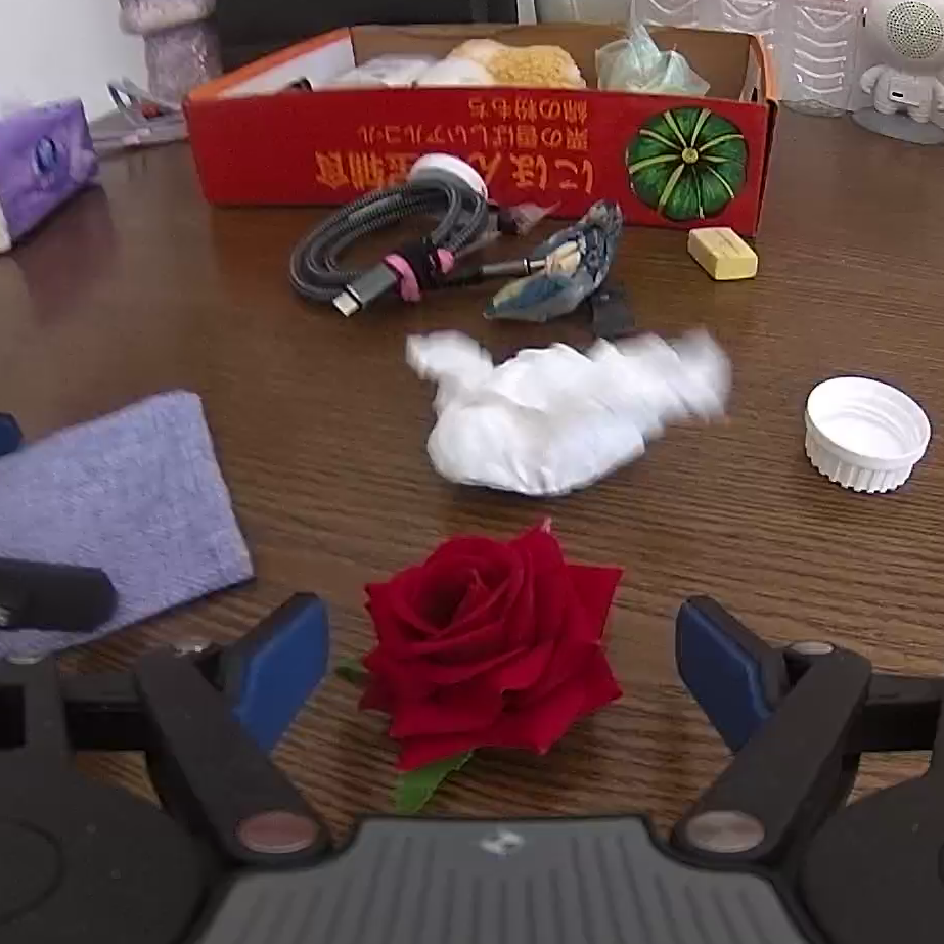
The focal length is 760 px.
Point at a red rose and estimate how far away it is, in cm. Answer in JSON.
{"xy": [493, 643], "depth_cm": 12.8}
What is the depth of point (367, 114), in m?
0.36
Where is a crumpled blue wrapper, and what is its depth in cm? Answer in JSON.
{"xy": [565, 270], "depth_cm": 27.7}
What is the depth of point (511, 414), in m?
0.22
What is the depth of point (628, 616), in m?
0.19
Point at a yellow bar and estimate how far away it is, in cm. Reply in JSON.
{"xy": [723, 255], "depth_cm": 31.6}
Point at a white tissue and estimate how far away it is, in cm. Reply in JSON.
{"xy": [565, 408], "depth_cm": 21.8}
